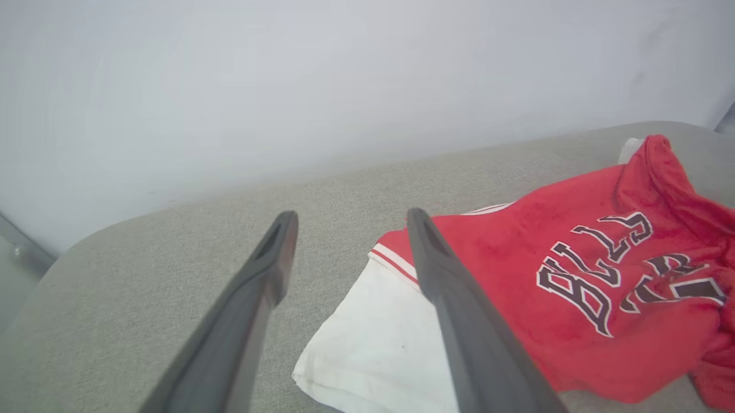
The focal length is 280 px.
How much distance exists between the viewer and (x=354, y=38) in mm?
447

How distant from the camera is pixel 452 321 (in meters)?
0.07

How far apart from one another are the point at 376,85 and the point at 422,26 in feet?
0.40

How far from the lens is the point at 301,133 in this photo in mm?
525

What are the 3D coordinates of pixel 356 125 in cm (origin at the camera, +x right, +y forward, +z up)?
(-1.9, 54.2, 14.1)

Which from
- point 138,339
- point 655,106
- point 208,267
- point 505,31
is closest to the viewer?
point 138,339

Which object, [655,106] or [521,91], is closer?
[521,91]

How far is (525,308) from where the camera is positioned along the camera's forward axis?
21.9 centimetres

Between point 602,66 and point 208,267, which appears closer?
point 208,267

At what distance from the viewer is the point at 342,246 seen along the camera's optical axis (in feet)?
0.98

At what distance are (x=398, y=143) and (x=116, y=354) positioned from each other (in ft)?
1.71

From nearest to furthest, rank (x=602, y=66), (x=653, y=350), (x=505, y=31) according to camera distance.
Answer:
1. (x=653, y=350)
2. (x=505, y=31)
3. (x=602, y=66)

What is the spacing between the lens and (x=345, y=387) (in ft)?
0.65

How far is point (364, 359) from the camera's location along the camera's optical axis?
8.38 inches

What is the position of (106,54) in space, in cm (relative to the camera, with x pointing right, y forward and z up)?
(-37.2, 37.9, 20.7)

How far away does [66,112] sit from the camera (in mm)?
409

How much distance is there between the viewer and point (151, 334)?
0.24 metres

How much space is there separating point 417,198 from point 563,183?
0.16 metres

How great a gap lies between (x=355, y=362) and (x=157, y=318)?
0.623 feet

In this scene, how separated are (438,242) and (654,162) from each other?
1.065 ft

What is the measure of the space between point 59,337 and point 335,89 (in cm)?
47.1

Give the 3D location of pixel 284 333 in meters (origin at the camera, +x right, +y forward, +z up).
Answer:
(-0.068, 0.232, -0.113)

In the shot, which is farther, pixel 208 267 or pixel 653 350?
pixel 208 267
